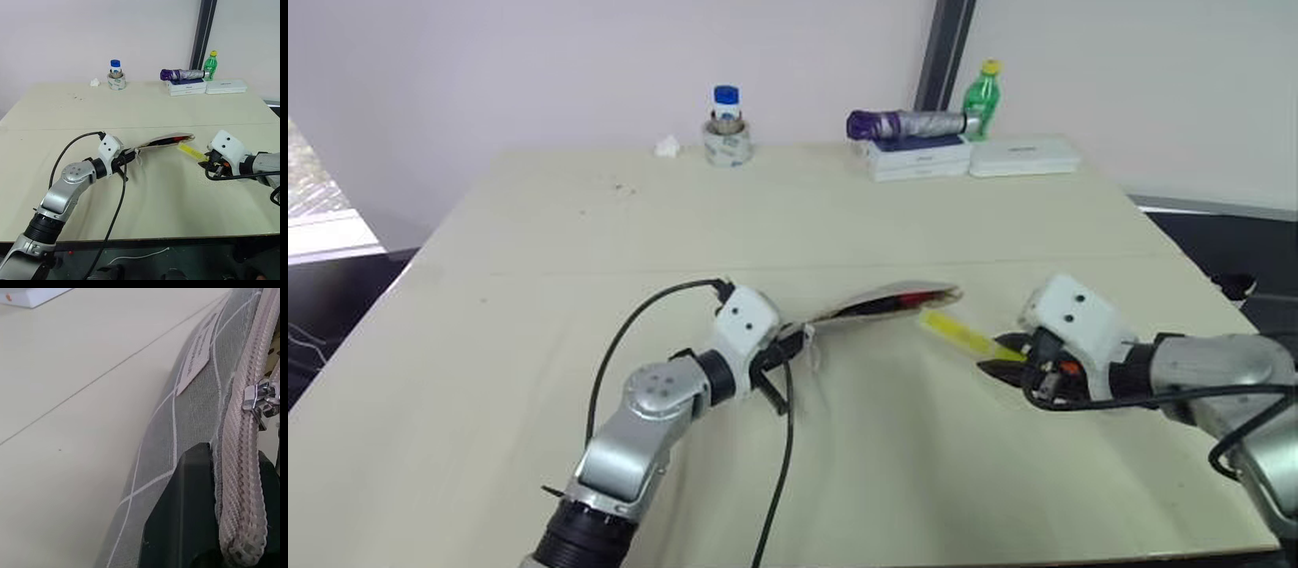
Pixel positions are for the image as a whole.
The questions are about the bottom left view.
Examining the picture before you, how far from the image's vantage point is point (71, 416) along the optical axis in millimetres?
265

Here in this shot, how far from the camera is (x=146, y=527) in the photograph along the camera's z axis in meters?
0.065

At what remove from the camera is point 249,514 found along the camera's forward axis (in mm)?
59

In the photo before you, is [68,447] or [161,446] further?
[68,447]

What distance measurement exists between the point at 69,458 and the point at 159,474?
4.62 inches

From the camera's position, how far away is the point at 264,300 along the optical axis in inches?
3.69

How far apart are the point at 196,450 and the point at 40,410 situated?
0.218 metres

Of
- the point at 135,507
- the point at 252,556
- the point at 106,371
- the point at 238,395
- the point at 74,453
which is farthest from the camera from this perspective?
the point at 106,371

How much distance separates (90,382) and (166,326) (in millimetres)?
114

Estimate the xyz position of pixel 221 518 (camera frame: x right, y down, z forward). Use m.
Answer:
(0.015, 0.017, 0.061)

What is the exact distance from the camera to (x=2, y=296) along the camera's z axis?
1.690ft

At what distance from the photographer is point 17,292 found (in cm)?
48.9

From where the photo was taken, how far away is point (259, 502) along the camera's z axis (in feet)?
0.198

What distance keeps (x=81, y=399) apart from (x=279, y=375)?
0.688 feet

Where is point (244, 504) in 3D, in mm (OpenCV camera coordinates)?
(20, 15, 60)

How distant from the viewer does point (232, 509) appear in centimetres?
6.1

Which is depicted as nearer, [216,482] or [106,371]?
[216,482]

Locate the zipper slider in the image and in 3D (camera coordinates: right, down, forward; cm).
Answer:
(262, 399), at (2.8, -0.7, 7.3)
